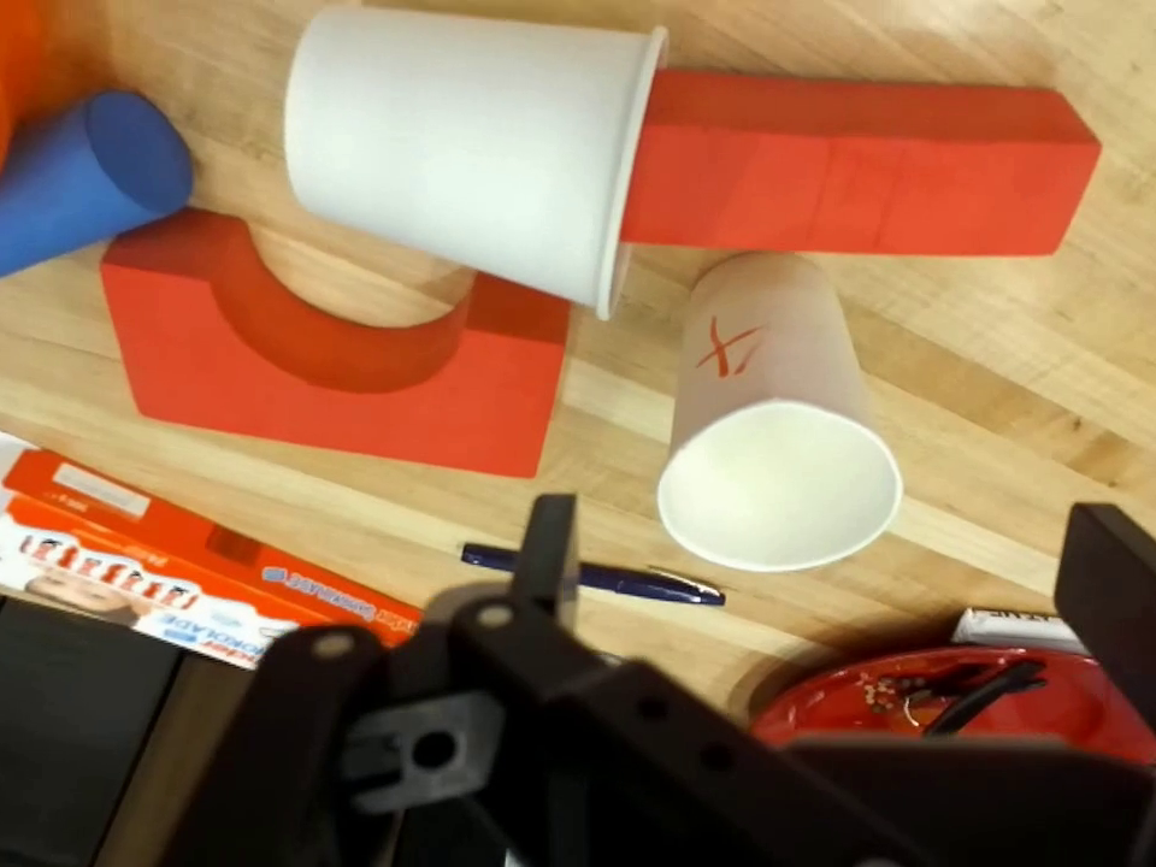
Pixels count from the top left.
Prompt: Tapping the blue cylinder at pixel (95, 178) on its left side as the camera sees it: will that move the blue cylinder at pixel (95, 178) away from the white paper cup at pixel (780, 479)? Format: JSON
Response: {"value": "no"}

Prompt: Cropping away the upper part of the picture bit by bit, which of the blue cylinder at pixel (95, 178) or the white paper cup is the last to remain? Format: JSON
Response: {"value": "the white paper cup"}

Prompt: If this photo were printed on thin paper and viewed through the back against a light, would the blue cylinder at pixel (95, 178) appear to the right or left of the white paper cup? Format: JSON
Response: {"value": "right"}

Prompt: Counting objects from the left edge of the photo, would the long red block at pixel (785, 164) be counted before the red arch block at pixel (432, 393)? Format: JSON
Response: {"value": "no"}

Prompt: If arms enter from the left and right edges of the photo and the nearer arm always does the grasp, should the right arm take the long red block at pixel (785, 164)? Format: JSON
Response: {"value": "yes"}

